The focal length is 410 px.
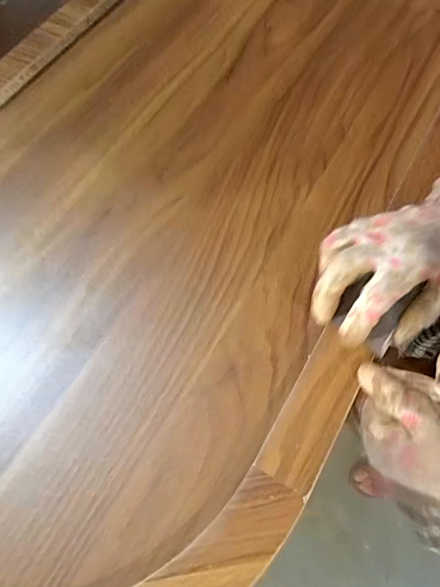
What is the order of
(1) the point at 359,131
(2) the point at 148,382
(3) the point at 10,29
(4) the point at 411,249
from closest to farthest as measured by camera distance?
1. (4) the point at 411,249
2. (2) the point at 148,382
3. (1) the point at 359,131
4. (3) the point at 10,29

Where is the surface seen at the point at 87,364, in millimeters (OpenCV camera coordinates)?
(-105, 57, 364)

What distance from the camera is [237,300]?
0.360 m

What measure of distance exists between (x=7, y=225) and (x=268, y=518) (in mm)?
357

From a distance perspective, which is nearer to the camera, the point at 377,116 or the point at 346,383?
the point at 346,383

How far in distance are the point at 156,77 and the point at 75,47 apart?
0.441 feet

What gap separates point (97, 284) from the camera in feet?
1.302

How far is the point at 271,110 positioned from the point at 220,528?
397mm

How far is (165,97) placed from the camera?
18.85 inches

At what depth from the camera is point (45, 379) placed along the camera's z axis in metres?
0.365

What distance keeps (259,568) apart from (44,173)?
1.358 feet

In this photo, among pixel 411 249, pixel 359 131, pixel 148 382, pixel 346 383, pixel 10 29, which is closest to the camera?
pixel 411 249

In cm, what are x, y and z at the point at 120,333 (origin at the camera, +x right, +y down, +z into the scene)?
(-8.1, 3.2, 37.1)

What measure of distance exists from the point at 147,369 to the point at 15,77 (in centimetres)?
40.6

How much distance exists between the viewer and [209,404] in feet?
1.089

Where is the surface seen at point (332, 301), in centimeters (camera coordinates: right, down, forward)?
(8.4, 0.5, 29.2)

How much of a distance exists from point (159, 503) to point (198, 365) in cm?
9.9

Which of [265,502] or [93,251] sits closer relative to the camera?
[265,502]

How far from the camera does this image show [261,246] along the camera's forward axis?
0.377 m

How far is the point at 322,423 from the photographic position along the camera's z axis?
300 millimetres

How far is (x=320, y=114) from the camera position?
42.4 centimetres

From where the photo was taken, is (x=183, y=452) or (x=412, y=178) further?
(x=412, y=178)

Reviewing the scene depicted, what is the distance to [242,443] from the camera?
1.040ft
